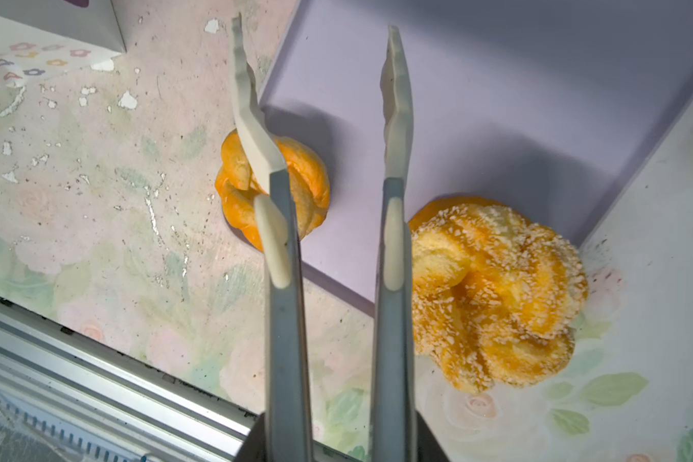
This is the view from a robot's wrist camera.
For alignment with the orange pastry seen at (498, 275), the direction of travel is right.
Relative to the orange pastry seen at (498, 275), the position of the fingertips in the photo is lower.
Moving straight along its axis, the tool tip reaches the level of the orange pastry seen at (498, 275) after 0.11 meters.
